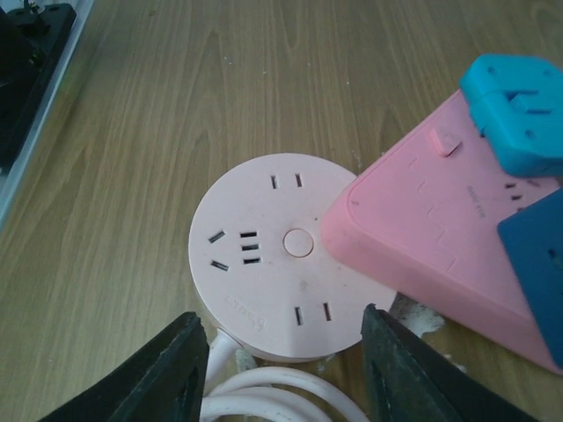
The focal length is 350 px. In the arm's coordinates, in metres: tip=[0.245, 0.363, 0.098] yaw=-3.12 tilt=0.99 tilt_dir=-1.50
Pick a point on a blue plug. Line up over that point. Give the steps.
Blue plug: at (538, 264)
Going straight down, the gripper lands at: (294, 356)
Error right in the picture ≈ 0.092 m
Error up in the picture ≈ 0.026 m
Picture right, in the arm's axes = (cos(yaw), sin(yaw)) = (cos(-3.12), sin(-3.12)) = (-1.000, -0.022)
Picture up, in the arm's axes = (-sin(yaw), cos(yaw)) = (0.022, -1.000)
Move = error right × picture right + error up × picture up = 0.092 × (-1.000, -0.022) + 0.026 × (0.022, -1.000) = (-0.091, -0.028) m
Goal = tip + move = (0.245, 0.363) + (-0.091, -0.028) = (0.154, 0.335) m
Distance to move = √((-0.091)² + (-0.028)²) = 0.095 m
Lined up before moving (within 0.02 m)? 0.095 ≥ 0.02, so no
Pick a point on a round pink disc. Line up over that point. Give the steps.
Round pink disc: at (268, 272)
Going straight down, the gripper lands at: (294, 356)
Error right in the picture ≈ -0.010 m
Error up in the picture ≈ 0.034 m
Picture right, in the arm's axes = (cos(yaw), sin(yaw)) = (cos(-3.12), sin(-3.12)) = (-1.000, -0.022)
Picture up, in the arm's axes = (-sin(yaw), cos(yaw)) = (0.022, -1.000)
Move = error right × picture right + error up × picture up = -0.010 × (-1.000, -0.022) + 0.034 × (0.022, -1.000) = (0.011, -0.034) m
Goal = tip + move = (0.245, 0.363) + (0.011, -0.034) = (0.256, 0.329) m
Distance to move = √(0.011² + (-0.034)²) = 0.036 m
Lined up before moving (within 0.02 m)? 0.036 ≥ 0.02, so no
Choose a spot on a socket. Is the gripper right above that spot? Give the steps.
Socket: at (431, 251)
Going straight down, the gripper lands at: (294, 356)
Error right in the picture ≈ 0.056 m
Error up in the picture ≈ 0.036 m
Picture right, in the arm's axes = (cos(yaw), sin(yaw)) = (cos(-3.12), sin(-3.12)) = (-1.000, -0.022)
Picture up, in the arm's axes = (-sin(yaw), cos(yaw)) = (0.022, -1.000)
Move = error right × picture right + error up × picture up = 0.056 × (-1.000, -0.022) + 0.036 × (0.022, -1.000) = (-0.055, -0.037) m
Goal = tip + move = (0.245, 0.363) + (-0.055, -0.037) = (0.190, 0.326) m
Distance to move = √((-0.055)² + (-0.037)²) = 0.066 m
Lined up (within 0.02 m)? 0.066 ≥ 0.02, so no
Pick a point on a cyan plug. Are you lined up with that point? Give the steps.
Cyan plug: at (519, 110)
Going straight down, the gripper lands at: (294, 356)
Error right in the picture ≈ 0.110 m
Error up in the picture ≈ 0.103 m
Picture right, in the arm's axes = (cos(yaw), sin(yaw)) = (cos(-3.12), sin(-3.12)) = (-1.000, -0.022)
Picture up, in the arm's axes = (-sin(yaw), cos(yaw)) = (0.022, -1.000)
Move = error right × picture right + error up × picture up = 0.110 × (-1.000, -0.022) + 0.103 × (0.022, -1.000) = (-0.108, -0.105) m
Goal = tip + move = (0.245, 0.363) + (-0.108, -0.105) = (0.137, 0.258) m
Distance to move = √((-0.108)² + (-0.105)²) = 0.151 m
Lined up (within 0.02 m)? 0.151 ≥ 0.02, so no
